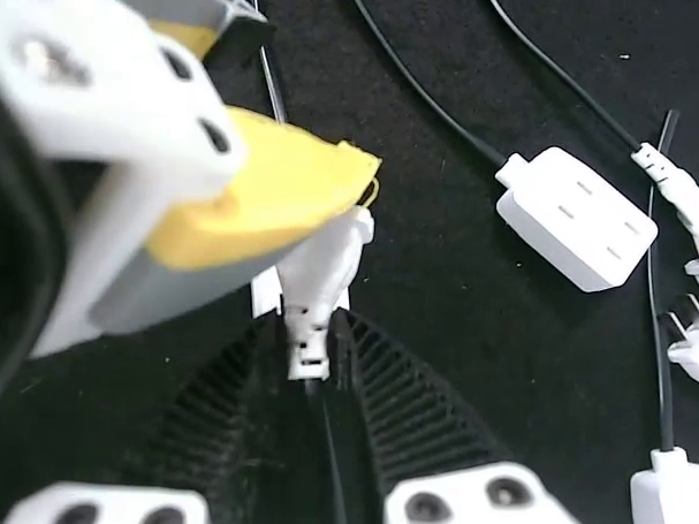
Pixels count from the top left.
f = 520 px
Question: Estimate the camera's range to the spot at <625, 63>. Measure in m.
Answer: Around 0.213 m.

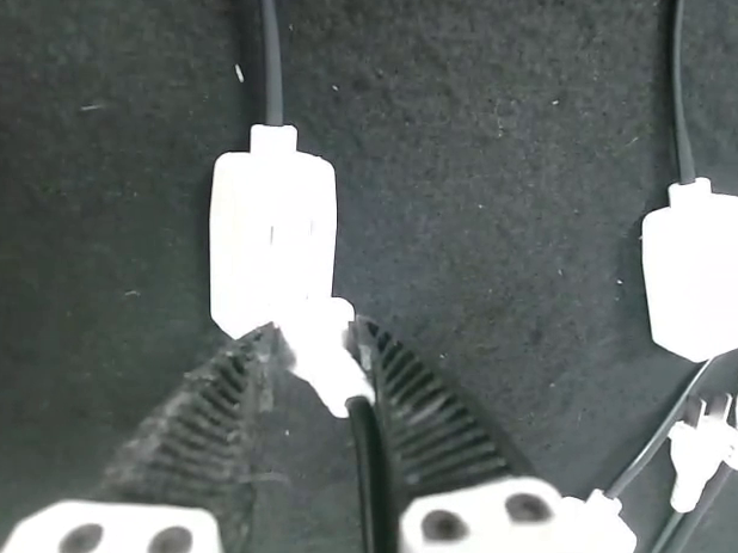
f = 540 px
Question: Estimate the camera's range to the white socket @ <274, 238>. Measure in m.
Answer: Around 0.140 m.

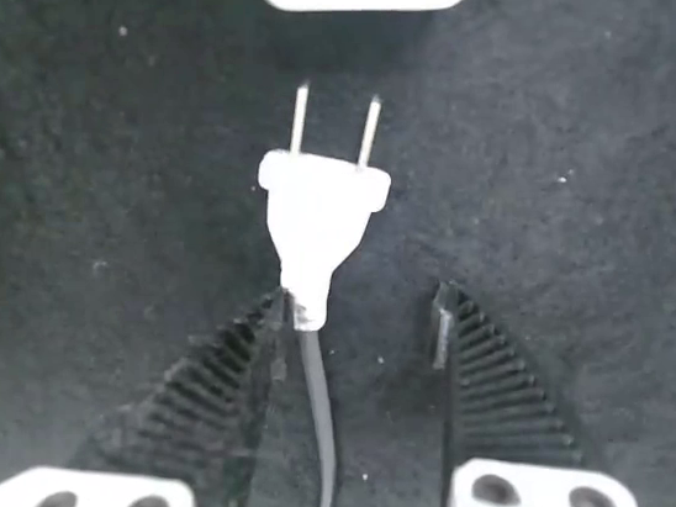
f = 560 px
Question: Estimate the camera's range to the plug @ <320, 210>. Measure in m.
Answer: Around 0.111 m.

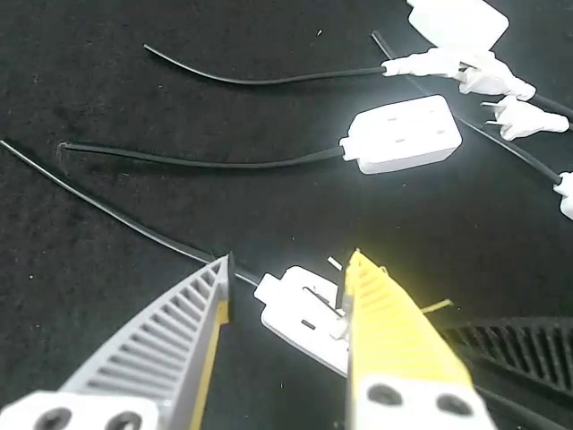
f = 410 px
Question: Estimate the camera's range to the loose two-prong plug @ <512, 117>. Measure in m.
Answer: Around 0.224 m.

